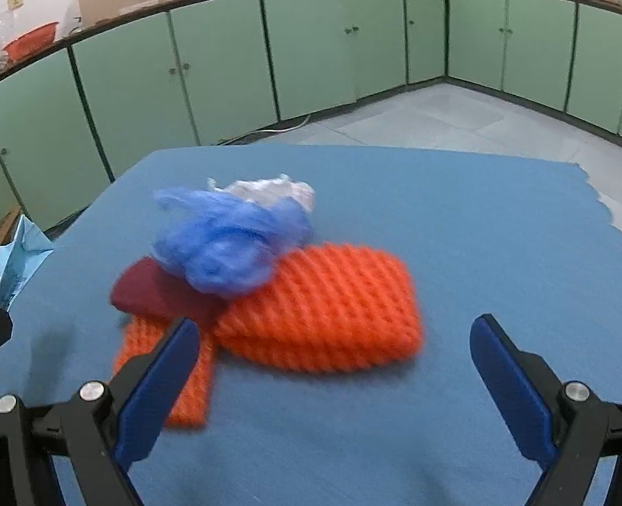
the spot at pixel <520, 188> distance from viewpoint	27.8 cm.
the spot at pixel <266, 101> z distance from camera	154.7 cm.
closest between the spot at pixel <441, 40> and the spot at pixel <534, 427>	The spot at pixel <534, 427>.
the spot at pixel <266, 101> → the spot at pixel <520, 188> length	149.0 cm.
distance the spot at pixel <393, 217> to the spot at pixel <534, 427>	22.3 cm.
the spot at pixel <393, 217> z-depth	27.3 cm.
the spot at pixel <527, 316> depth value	18.3 cm.
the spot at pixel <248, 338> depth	18.0 cm.
